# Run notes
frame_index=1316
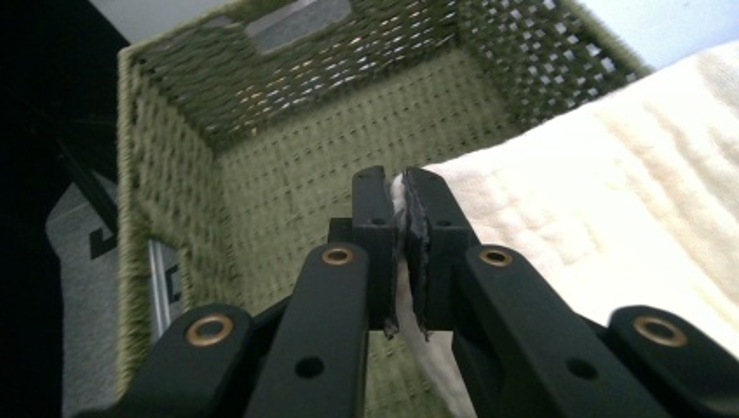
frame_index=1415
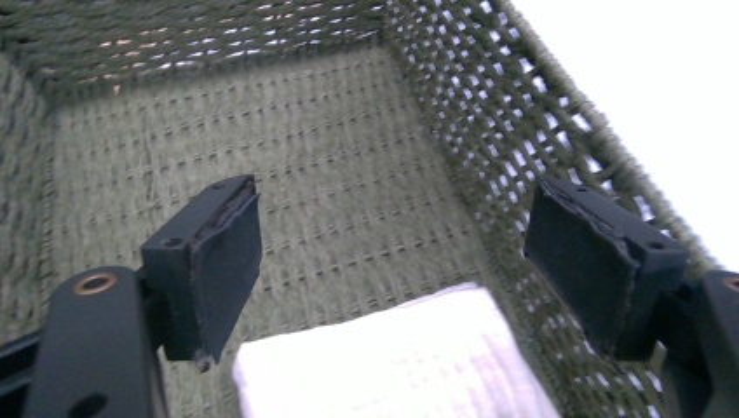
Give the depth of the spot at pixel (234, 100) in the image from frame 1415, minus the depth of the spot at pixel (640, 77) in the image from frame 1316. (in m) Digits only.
0.116
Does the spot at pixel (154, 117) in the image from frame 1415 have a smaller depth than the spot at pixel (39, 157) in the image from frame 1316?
yes
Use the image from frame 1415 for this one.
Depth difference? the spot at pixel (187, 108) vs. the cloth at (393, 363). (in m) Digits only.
0.085
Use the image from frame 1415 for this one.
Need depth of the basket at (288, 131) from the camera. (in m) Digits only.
0.266
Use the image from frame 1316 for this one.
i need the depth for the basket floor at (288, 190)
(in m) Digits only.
0.318
